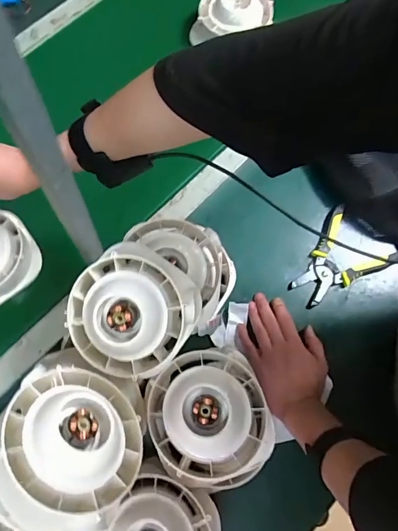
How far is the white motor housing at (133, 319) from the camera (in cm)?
44.4
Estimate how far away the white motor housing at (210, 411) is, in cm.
44.3
